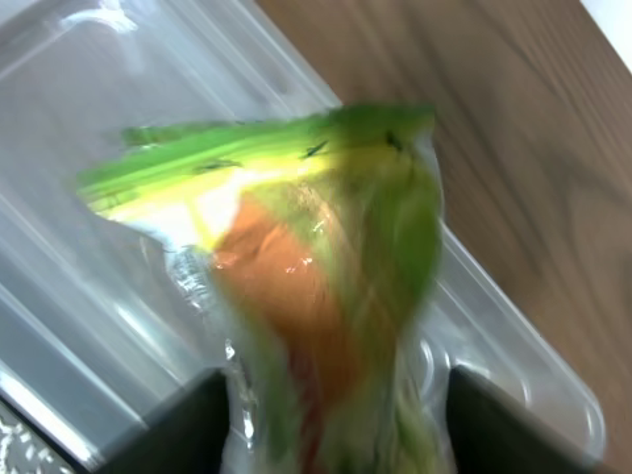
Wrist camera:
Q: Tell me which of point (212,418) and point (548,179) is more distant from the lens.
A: point (548,179)
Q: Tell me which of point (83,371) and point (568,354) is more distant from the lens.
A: point (568,354)
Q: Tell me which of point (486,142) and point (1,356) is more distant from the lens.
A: point (486,142)
